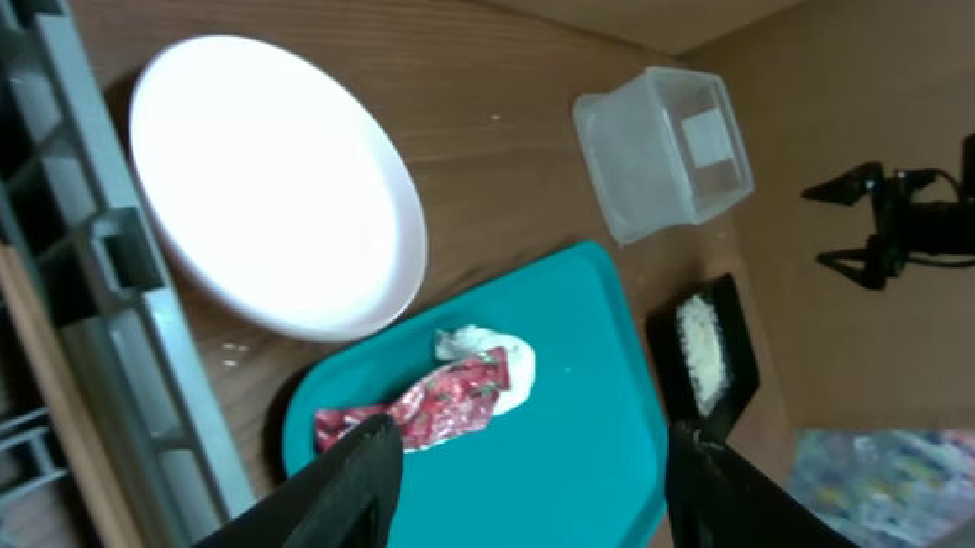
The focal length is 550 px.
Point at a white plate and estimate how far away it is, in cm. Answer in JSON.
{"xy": [278, 187], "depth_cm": 33.3}
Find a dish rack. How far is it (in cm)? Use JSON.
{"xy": [69, 205], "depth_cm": 19.7}
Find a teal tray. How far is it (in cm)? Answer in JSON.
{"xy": [543, 481], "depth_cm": 45.7}
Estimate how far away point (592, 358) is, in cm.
55.6
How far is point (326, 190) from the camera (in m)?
0.359
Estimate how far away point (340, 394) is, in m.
0.332
